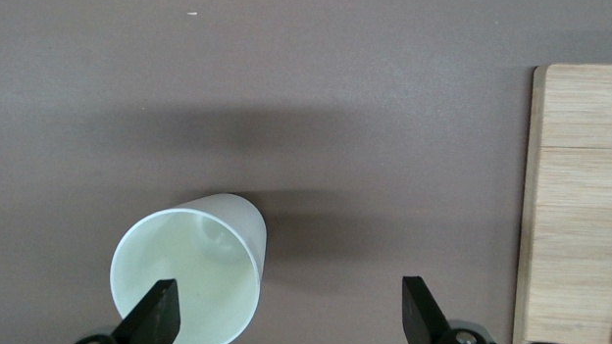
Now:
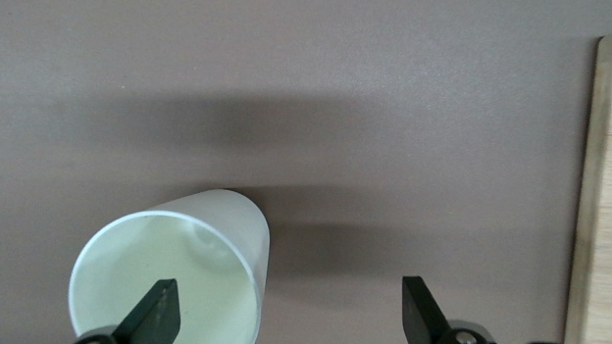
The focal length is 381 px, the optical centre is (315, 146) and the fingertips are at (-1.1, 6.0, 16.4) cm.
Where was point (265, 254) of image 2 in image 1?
[262, 248]
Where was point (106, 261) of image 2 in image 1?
[137, 251]
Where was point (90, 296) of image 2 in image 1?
[126, 281]
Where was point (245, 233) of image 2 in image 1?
[249, 230]
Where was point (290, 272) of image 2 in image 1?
[284, 263]
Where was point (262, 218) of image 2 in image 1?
[261, 219]
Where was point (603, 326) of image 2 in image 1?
[542, 304]
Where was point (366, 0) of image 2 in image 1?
[345, 37]
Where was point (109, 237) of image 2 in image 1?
[139, 232]
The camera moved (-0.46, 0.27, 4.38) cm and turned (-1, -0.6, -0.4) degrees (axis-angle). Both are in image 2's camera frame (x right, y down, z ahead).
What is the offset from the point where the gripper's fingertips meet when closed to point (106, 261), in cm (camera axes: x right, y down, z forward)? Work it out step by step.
Same point in image 1: (137, 251)
Lens distortion: small
Corrected for the turn = (137, 251) rotated by (1, 0.6, 0.4) degrees = (142, 242)
Shift in x = 142 − 106 = 36 px
Pixels from centre = 142 − 315 = -173 px
Depth = (focal length × move right − pixels from centre × move ahead) / shift = (381 × (-0.46) − (-173) × 4.38) / 36 = (-175.26 − (-757.74)) / 36 = 582.48 / 36 = 16.2 cm
Right of the camera = (x − centre x) × depth / focal length = (106 − 315) × 16.2 / 381 = -8.9 cm
Down from the camera = (y − centre y) × depth / focal length = (261 − 146) × 16.2 / 381 = 4.9 cm
Offset = (right, down, depth) − fingertips = (-8.9, 4.9, 16.2) − (-1.1, 6.0, 16.4) = (-7.8, -1.1, -0.2) cm
Is that point where the fingertips would close? no
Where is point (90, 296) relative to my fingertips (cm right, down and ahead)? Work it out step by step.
Same point in image 1: (126, 281)
Lens distortion: small
Corrected for the turn = (126, 281) rotated by (1, 0.6, 0.4) degrees = (131, 272)
Shift in x = 131 − 90 = 41 px
Pixels from centre = 131 − 315 = -184 px
Depth = (focal length × move right − pixels from centre × move ahead) / shift = (381 × (-0.46) − (-184) × 4.38) / 41 = (-175.26 − (-805.92)) / 41 = 630.66 / 41 = 15.4 cm
Right of the camera = (x − centre x) × depth / focal length = (90 − 315) × 15.4 / 381 = -9.1 cm
Down from the camera = (y − centre y) × depth / focal length = (296 − 146) × 15.4 / 381 = 6.1 cm
Offset = (right, down, depth) − fingertips = (-9.1, 6.1, 15.4) − (-1.1, 6.0, 16.4) = (-8.0, 0.1, -1.0) cm
Is that point where the fingertips would close? no
